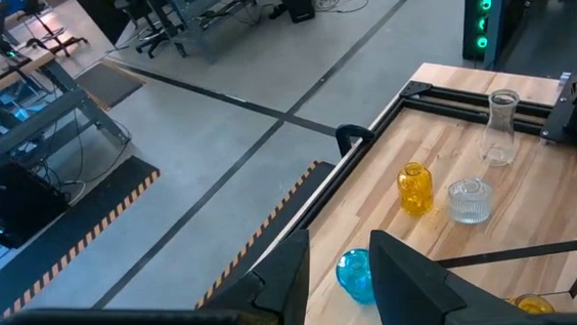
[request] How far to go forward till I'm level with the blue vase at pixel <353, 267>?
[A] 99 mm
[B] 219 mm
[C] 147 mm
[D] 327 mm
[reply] D
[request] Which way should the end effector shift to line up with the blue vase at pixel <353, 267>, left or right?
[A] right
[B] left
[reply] A
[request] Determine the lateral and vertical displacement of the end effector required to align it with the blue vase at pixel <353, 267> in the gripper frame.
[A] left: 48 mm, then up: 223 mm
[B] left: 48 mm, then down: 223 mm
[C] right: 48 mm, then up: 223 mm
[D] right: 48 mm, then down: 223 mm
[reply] D
